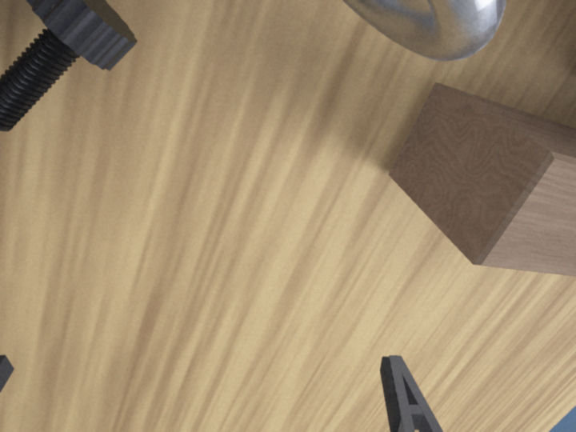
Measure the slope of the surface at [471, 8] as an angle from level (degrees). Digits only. 39
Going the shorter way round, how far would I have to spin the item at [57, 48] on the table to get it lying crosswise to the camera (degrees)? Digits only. 39
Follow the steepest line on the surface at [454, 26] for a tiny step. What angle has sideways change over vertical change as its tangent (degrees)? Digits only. 21
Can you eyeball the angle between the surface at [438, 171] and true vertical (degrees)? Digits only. 0
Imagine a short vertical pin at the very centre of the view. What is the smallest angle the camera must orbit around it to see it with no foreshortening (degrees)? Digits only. 51
